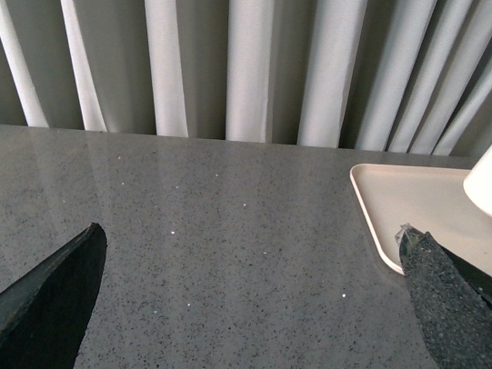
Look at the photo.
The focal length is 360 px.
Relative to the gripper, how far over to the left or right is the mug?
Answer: 28.9 centimetres right
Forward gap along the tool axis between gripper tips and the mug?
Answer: around 25.4 centimetres
